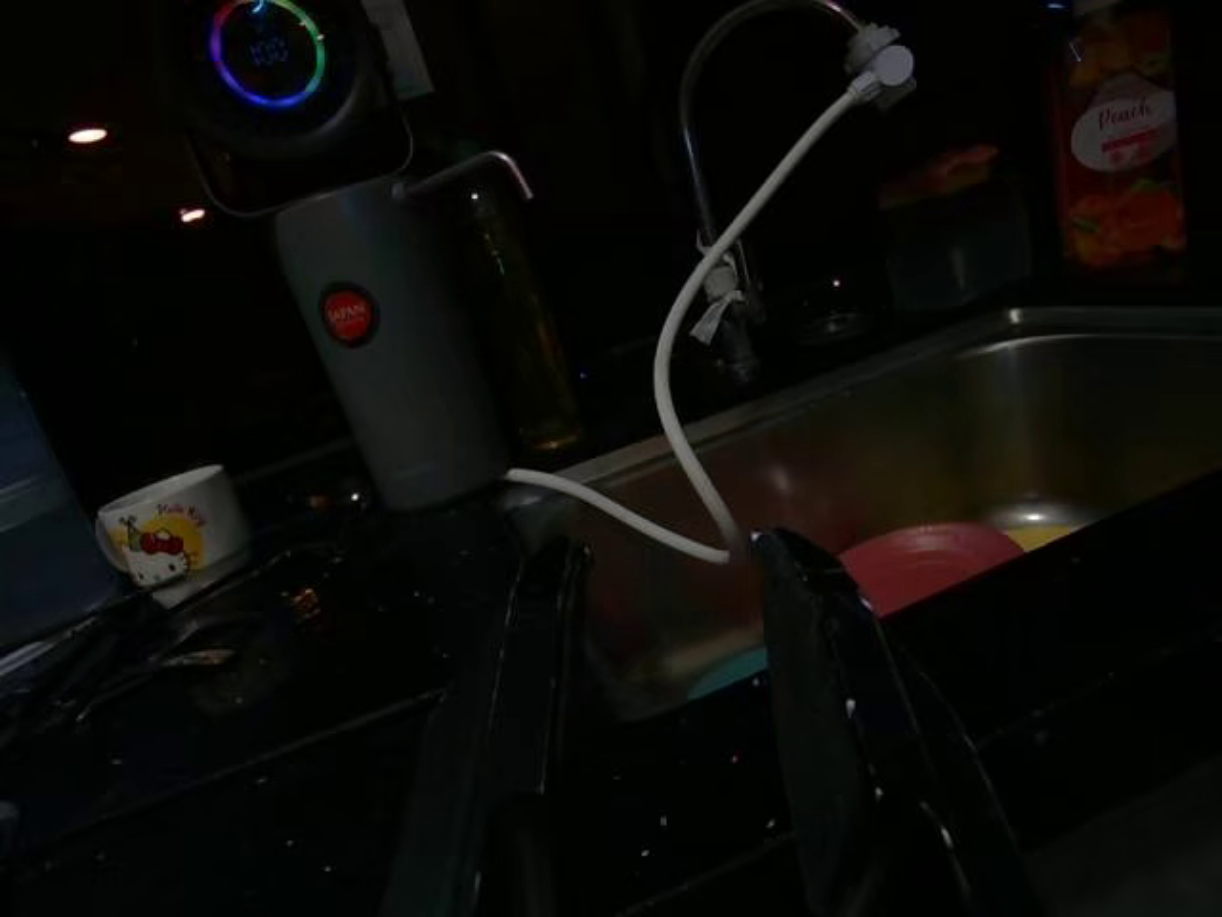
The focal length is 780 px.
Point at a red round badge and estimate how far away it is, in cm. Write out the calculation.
Position in the image: (350, 314)
Edges: (350, 287), (350, 344)
Apparent size = 344 - 287 = 57 px
Physical size: about 4.2 cm
Depth = focal length * physical size / apparent size = 780 * 4.2 / 57 = 57.5 cm
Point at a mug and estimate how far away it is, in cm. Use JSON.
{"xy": [180, 530], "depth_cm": 54.9}
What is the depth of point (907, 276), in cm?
78.1
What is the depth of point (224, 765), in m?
0.330
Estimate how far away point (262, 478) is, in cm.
70.6
